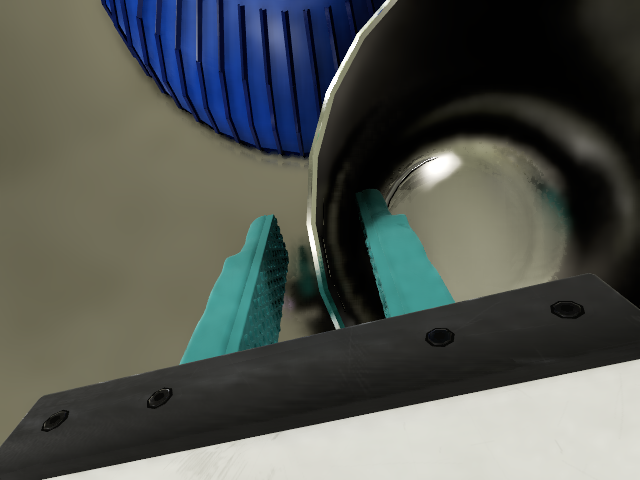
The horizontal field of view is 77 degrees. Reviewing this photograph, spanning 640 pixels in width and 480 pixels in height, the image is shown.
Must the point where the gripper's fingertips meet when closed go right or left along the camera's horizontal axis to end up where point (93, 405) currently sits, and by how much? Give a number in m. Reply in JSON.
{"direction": "left", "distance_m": 0.043}

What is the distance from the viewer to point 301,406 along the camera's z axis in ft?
0.20

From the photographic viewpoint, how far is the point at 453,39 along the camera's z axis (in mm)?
206

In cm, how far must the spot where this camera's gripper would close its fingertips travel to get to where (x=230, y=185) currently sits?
16.9

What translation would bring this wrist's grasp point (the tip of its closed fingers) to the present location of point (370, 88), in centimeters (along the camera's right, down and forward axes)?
(2.5, -6.8, 1.1)

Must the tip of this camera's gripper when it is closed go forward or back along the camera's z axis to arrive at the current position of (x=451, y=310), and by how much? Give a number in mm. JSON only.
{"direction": "back", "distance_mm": 113}

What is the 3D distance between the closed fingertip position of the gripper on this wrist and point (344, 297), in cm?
7.2

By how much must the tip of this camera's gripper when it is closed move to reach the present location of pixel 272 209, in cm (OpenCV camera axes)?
(-3.9, -1.9, 14.5)

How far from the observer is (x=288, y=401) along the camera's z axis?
0.06m

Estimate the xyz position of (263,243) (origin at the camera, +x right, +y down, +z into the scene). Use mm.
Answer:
(-22, 1, 154)

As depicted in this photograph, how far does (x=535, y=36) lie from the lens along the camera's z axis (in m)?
0.21

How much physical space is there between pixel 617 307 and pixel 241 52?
9.45 inches

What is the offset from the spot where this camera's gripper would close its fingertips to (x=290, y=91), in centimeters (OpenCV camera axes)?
(-1.9, -9.0, 7.5)

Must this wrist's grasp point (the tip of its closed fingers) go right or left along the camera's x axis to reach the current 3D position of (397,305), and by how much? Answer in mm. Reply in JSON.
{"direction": "right", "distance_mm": 18}

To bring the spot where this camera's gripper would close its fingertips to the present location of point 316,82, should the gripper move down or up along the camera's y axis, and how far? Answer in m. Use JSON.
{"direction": "up", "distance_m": 0.093}

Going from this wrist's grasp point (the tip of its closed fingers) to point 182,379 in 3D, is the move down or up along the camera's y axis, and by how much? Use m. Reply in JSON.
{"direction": "down", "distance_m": 0.032}

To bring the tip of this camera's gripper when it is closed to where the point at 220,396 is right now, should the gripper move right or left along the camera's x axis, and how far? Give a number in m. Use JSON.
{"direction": "left", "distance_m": 0.017}

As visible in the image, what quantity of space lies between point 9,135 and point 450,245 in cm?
37.0

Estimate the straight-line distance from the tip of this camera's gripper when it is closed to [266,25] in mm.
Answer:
130

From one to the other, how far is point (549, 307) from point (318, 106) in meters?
0.23
